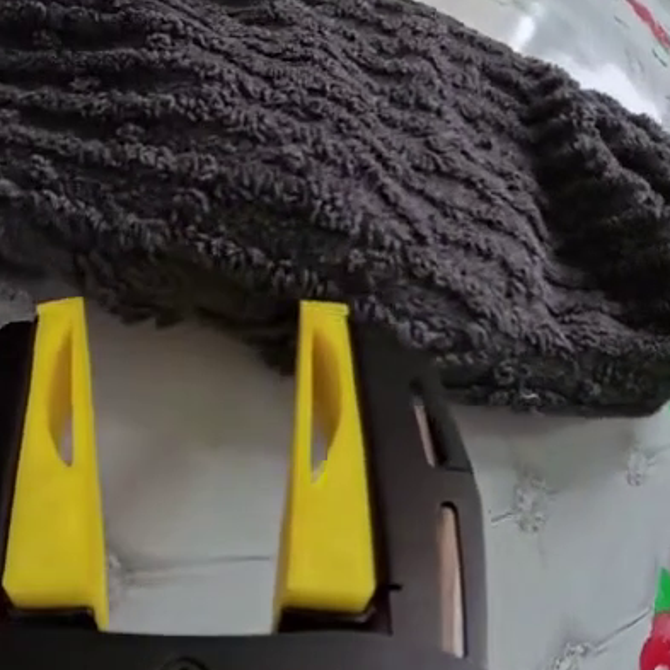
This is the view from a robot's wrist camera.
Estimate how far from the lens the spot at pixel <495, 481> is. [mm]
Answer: 272 mm
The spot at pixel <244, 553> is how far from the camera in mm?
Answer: 228 mm
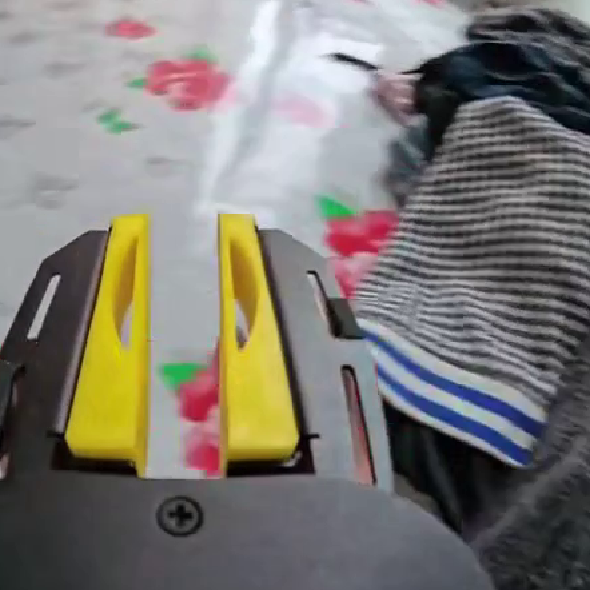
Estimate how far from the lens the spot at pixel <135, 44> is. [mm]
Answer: 555 mm
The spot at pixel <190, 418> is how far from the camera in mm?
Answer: 348 mm
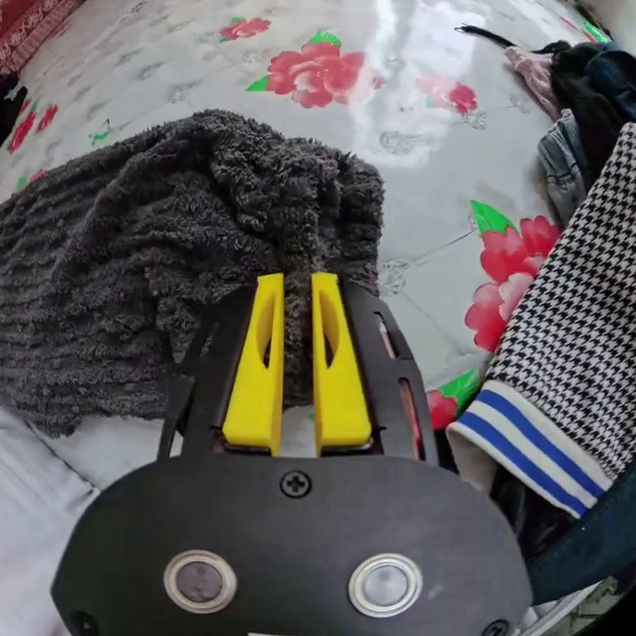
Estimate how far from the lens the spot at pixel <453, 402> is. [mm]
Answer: 279 mm
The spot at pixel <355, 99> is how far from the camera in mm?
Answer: 279 mm
